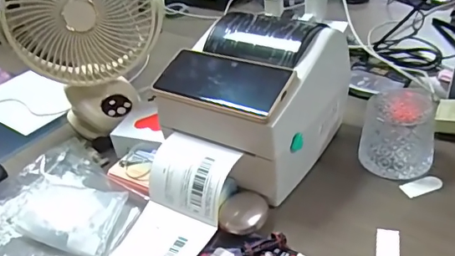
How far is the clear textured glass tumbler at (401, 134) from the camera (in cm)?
59.0
